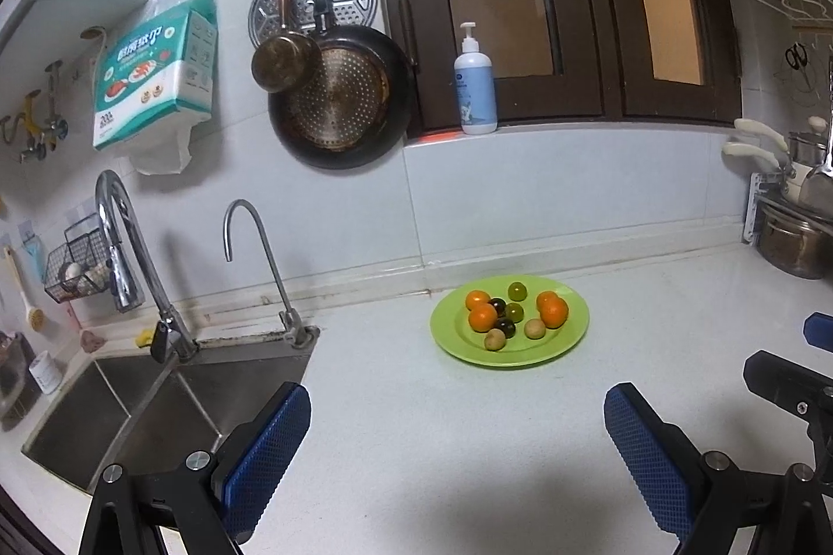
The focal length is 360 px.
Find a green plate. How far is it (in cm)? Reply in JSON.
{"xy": [564, 349], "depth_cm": 40.5}
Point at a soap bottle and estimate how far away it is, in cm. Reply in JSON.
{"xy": [476, 87], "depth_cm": 48.1}
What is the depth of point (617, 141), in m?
0.527
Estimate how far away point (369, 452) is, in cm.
32.8
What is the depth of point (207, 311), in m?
0.594
